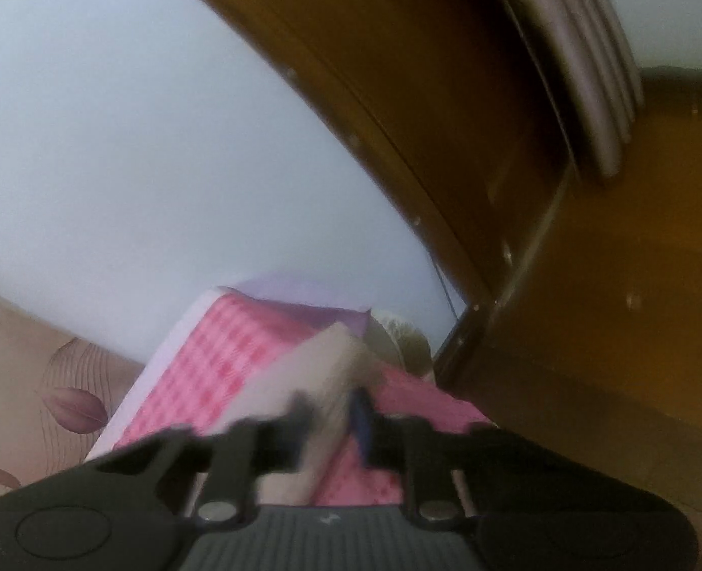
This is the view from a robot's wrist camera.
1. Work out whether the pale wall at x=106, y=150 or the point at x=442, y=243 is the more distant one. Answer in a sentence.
The point at x=442, y=243 is further away.
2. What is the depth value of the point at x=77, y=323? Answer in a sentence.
It's roughly 36.5 cm from the lens.
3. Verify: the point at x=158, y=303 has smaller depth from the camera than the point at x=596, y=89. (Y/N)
Y
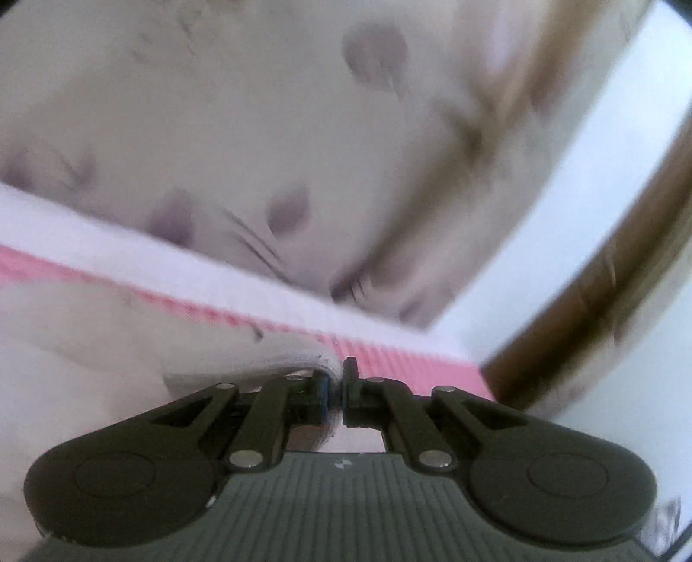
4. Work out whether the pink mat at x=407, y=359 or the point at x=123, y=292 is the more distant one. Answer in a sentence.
The pink mat at x=407, y=359 is further away.
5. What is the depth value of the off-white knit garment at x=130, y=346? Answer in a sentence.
It's roughly 23.6 cm from the lens.
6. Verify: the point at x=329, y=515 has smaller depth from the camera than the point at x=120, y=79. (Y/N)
Y
